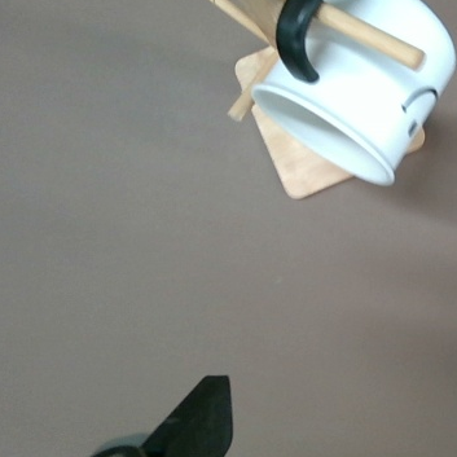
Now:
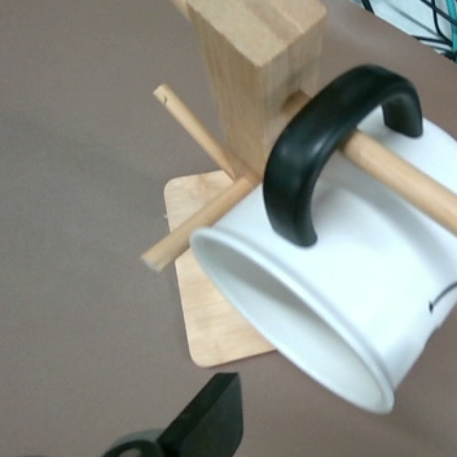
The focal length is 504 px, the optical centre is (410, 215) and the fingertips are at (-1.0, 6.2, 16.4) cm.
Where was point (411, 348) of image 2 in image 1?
[399, 139]
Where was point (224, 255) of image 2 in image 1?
[273, 100]
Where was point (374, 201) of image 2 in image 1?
[349, 45]
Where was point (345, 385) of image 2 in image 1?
[366, 171]
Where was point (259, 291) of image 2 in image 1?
[306, 123]
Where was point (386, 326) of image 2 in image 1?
[377, 126]
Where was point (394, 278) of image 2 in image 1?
[373, 93]
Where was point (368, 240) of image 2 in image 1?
[352, 71]
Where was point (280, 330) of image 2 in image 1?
[322, 145]
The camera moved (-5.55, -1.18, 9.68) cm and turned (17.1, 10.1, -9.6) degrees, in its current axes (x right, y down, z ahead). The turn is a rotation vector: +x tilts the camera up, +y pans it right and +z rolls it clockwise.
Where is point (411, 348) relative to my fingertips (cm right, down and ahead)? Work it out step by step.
In image 1: (399, 139)
Lens distortion: small
With the camera's turn undone = (399, 139) rotated by (-17.1, -10.1, 9.6) degrees = (309, 282)
Disparity in x = 309 − 411 = -102 px
Pixels from centre = 309 − 410 = -101 px
Depth = (focal length × move right − pixels from centre × move ahead) / disparity = (504 × (-5.55) − (-101) × 9.68) / (-102) = (-2797.2 − (-977.68)) / (-102) = -1819.52 / (-102) = 17.8 cm
Right of the camera = (x − centre x) × depth / focal length = (411 − 410) × 17.8 / 504 = 0.0 cm
Down from the camera = (y − centre y) × depth / focal length = (348 − 215) × 17.8 / 504 = 4.7 cm
Offset = (right, down, depth) − fingertips = (0.0, 4.7, 17.8) − (-1.0, 6.2, 16.4) = (1.0, -1.5, 1.4) cm
Between the fingers? no
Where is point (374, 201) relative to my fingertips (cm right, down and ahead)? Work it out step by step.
In image 1: (349, 45)
Lens distortion: small
With the camera's turn undone = (349, 45) rotated by (-17.1, -10.1, 9.6) degrees = (278, 183)
Disparity in x = 278 − 374 = -96 px
Pixels from centre = 278 − 410 = -132 px
Depth = (focal length × move right − pixels from centre × move ahead) / disparity = (504 × (-5.55) − (-132) × 9.68) / (-96) = (-2797.2 − (-1277.76)) / (-96) = -1519.44 / (-96) = 15.8 cm
Right of the camera = (x − centre x) × depth / focal length = (374 − 410) × 15.8 / 504 = -1.1 cm
Down from the camera = (y − centre y) × depth / focal length = (201 − 215) × 15.8 / 504 = -0.4 cm
Offset = (right, down, depth) − fingertips = (-1.1, -0.4, 15.8) − (-1.0, 6.2, 16.4) = (-0.1, -6.6, -0.6) cm
Between the fingers? no
